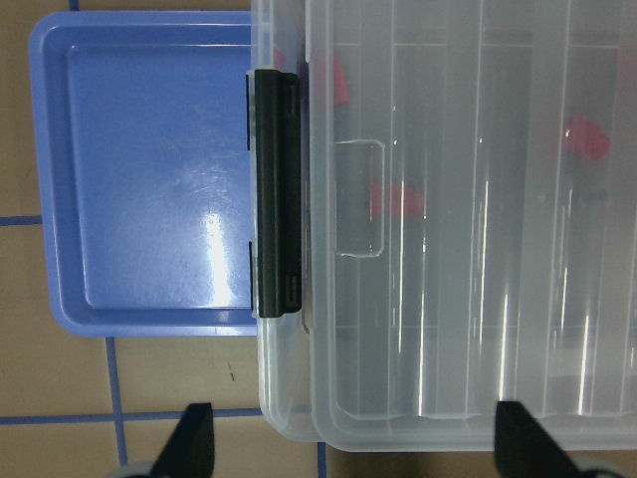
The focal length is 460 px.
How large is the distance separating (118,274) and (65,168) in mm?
125

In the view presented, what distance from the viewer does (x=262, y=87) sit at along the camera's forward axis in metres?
0.32

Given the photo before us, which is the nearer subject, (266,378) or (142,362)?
(266,378)

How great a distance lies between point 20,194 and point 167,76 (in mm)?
207

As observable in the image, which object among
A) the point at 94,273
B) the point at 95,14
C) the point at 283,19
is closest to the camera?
the point at 283,19

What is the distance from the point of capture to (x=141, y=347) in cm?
52.6

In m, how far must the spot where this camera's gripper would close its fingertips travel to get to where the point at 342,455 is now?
0.44

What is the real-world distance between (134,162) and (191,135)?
0.223 feet

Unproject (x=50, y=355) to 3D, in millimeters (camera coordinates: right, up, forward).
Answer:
(-313, -134, 527)

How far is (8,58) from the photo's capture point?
0.48m

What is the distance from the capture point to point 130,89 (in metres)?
0.48

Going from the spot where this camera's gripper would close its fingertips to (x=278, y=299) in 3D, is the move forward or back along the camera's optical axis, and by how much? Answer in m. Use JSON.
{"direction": "forward", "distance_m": 0.179}

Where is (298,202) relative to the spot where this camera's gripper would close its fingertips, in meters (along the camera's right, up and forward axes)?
(-0.030, 0.085, 0.178)

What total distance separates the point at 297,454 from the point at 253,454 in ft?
0.17

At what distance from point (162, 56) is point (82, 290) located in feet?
0.88

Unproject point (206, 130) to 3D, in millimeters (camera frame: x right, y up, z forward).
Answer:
(-124, 115, 490)

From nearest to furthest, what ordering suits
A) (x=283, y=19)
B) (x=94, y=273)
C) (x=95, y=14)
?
(x=283, y=19)
(x=95, y=14)
(x=94, y=273)

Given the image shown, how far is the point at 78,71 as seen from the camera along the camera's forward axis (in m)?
0.48

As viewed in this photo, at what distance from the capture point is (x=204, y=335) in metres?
0.50

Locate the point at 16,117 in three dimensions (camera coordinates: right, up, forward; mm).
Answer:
(-326, 129, 488)

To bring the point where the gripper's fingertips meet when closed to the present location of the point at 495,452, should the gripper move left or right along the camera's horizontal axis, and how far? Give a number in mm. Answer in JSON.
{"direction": "right", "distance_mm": 43}

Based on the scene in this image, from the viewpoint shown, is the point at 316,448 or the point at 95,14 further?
the point at 316,448

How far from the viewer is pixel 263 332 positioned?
1.142 ft

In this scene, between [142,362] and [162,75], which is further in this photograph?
[142,362]

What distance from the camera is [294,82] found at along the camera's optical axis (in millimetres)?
327

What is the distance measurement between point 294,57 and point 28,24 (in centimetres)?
32.1

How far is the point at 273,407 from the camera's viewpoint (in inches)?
13.85
